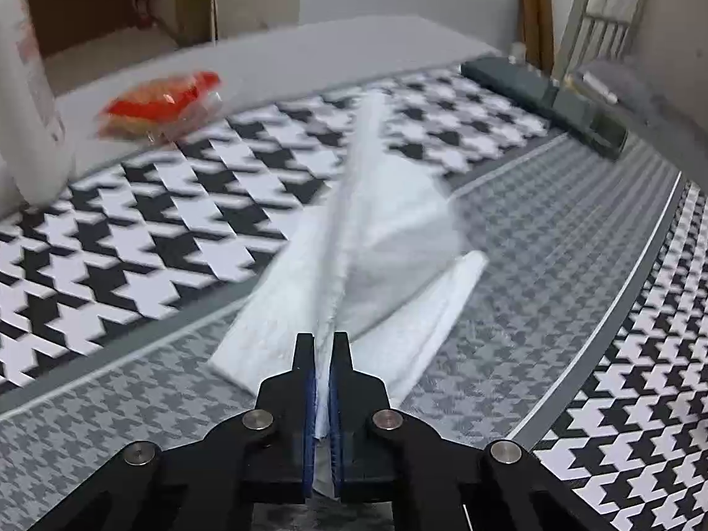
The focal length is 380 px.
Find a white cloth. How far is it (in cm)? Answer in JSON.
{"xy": [373, 263], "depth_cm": 13.4}
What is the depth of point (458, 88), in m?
0.289
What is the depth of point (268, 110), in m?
0.246
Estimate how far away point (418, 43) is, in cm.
36.0
